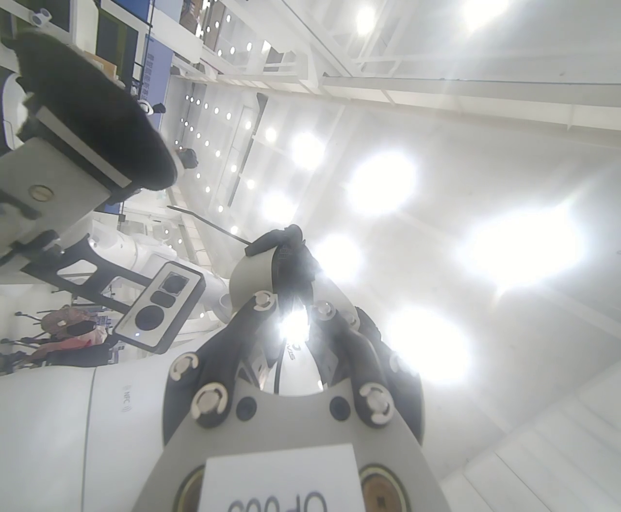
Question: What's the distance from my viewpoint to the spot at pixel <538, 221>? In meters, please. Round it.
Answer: 2.93 meters.

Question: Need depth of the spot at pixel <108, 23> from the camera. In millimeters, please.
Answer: 1960 millimeters.

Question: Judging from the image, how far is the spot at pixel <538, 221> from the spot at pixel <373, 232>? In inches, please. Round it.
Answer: 86 inches.

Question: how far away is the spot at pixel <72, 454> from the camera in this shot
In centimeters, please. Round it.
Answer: 26 centimeters.

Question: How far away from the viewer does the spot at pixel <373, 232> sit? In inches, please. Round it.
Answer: 165 inches.

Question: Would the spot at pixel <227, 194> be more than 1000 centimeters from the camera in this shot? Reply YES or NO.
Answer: NO.

